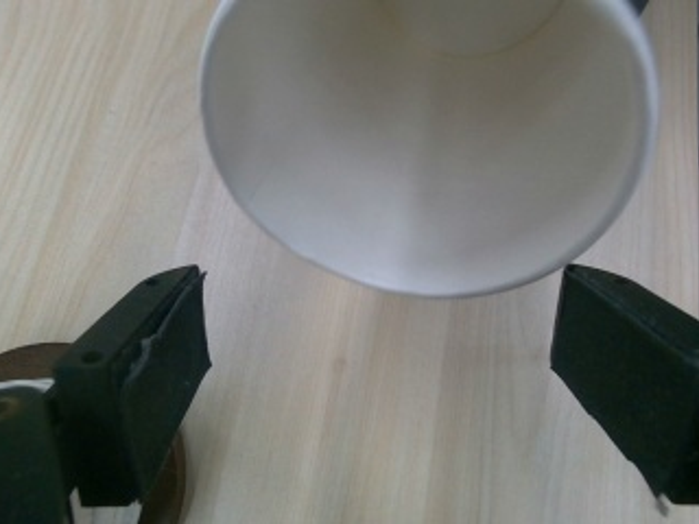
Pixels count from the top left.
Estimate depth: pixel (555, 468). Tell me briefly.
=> Close to 0.192 m.
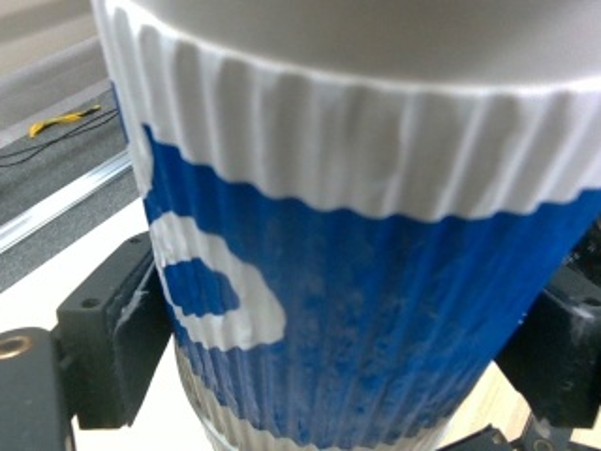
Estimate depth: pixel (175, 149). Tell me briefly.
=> Close to 0.046 m.
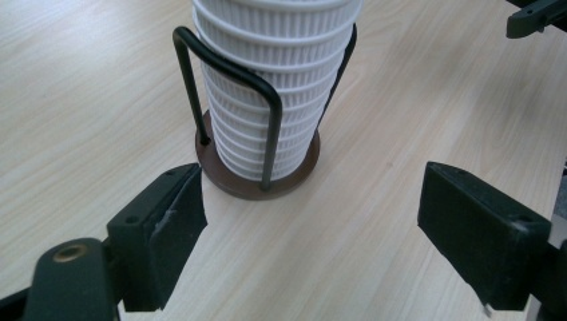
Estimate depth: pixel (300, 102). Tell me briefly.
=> Close to 0.154 m.
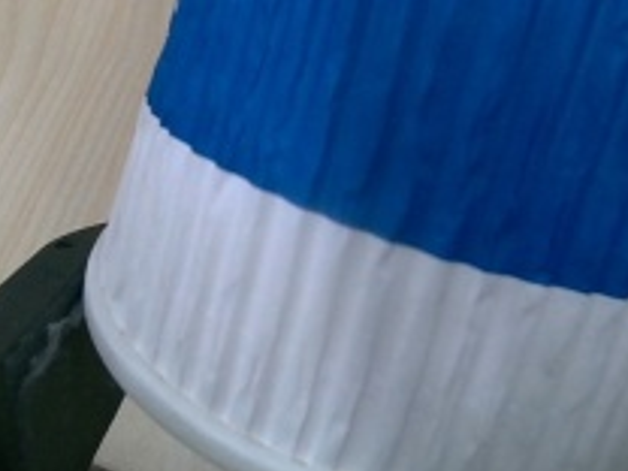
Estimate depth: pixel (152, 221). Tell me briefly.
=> Close to 0.066 m.
